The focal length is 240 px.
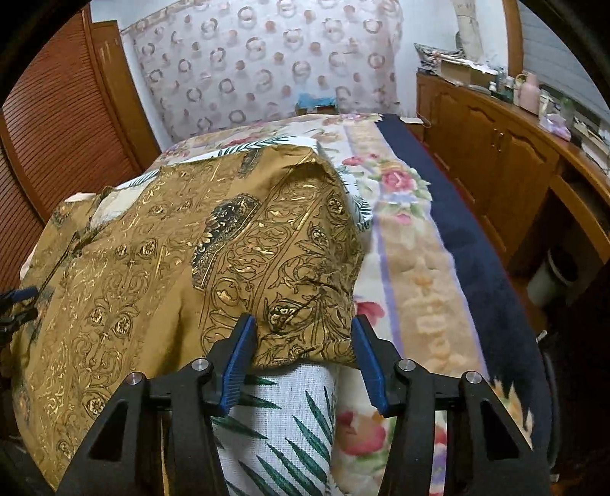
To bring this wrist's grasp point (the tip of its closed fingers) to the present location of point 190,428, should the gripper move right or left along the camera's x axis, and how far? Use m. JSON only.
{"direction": "left", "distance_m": 0.030}

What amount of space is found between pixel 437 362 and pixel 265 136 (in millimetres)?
1185

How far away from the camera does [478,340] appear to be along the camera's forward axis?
31.6 centimetres

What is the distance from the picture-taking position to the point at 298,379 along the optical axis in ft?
0.334

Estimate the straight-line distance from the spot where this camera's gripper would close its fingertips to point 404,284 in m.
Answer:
0.334

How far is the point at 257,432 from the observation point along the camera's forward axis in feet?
0.276

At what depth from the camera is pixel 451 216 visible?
1.708 feet

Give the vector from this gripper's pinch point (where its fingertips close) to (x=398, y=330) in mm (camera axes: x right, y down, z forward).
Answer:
(150, 71, 216)

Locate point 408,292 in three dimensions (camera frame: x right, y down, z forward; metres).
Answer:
(0.188, 0.054, 0.397)

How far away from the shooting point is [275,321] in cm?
11.3

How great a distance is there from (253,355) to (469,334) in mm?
396

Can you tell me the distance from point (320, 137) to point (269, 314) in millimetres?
1046

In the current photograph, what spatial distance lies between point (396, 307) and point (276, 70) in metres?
1.932

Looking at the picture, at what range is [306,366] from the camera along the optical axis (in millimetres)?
107

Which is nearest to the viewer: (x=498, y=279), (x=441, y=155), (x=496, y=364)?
(x=496, y=364)

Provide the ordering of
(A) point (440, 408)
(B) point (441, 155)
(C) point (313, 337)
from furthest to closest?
(B) point (441, 155) > (C) point (313, 337) > (A) point (440, 408)

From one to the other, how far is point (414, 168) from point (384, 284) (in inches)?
20.63

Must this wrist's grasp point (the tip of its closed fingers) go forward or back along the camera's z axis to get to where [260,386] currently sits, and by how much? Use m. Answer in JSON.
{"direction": "back", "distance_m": 0.029}

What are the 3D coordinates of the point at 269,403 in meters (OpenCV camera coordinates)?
(-0.015, 0.064, 0.094)

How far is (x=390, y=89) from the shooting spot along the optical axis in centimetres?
146.0

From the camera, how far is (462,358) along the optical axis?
0.997 ft

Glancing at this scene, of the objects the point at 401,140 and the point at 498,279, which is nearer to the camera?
the point at 498,279

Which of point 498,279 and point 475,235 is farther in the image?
point 475,235

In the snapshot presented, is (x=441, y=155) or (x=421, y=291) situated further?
(x=441, y=155)

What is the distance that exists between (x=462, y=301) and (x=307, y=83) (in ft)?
6.196

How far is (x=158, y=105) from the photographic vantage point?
153.0 centimetres

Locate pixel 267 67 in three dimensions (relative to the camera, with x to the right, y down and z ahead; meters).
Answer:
(-0.285, -1.529, 1.391)
